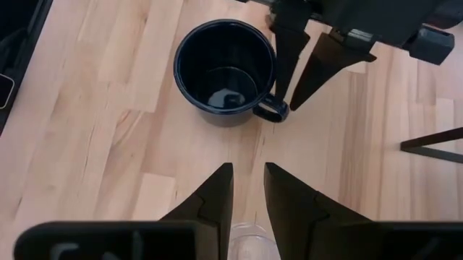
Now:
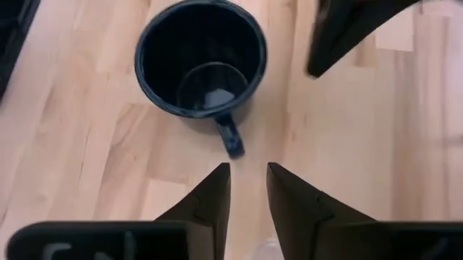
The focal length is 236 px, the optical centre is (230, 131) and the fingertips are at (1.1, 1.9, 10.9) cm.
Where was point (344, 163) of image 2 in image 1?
[303, 164]
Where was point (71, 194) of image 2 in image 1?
[76, 185]
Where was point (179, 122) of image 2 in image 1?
[170, 125]
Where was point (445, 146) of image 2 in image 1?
[383, 152]
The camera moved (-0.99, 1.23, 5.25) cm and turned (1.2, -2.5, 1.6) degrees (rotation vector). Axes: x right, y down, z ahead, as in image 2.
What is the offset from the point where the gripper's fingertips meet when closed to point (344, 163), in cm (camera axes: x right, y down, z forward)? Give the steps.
Match in image 1: (303, 164)
Lens distortion: small
Without the rotation = (303, 164) rotated by (-1.2, 2.5, -1.6) degrees = (316, 167)
Shift in x = 316 - 344 = -28 px
Pixels from centre = 316 - 230 = 86 px
Depth = (focal length * move right - pixels from centre * move ahead) / shift = (236 * (-0.99) - 86 * 5.25) / (-28) = (-233.64 - 451.5) / (-28) = -685.14 / (-28) = 24.5 cm
Right of the camera = (x - centre x) * depth / focal length = (344 - 230) * 24.5 / 236 = 11.8 cm
Down from the camera = (y - centre y) * depth / focal length = (163 - 131) * 24.5 / 236 = 3.3 cm
From the fingertips = (right, down, depth) - fingertips = (11.8, 3.3, 24.5) - (1.1, 1.9, 10.9) = (10.7, 1.4, 13.6) cm
If I closed now, would that point be between the fingertips? no
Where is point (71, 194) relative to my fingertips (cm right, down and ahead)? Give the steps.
Match in image 1: (76, 185)
Lens distortion: small
Without the rotation = (76, 185) rotated by (-1.2, 2.5, -1.6) degrees = (91, 193)
Shift in x = 91 - 71 = 20 px
Pixels from centre = 91 - 230 = -139 px
Depth = (focal length * move right - pixels from centre * move ahead) / shift = (236 * (-0.99) - (-139) * 5.25) / 20 = (-233.64 - (-729.75)) / 20 = 496.11 / 20 = 24.8 cm
Right of the camera: about -17.0 cm
Down from the camera: about 6.7 cm
From the fingertips = (right, down, depth) - fingertips = (-17.0, 6.7, 24.8) - (1.1, 1.9, 10.9) = (-18.1, 4.8, 13.9) cm
If I closed now, would that point be between the fingertips? no
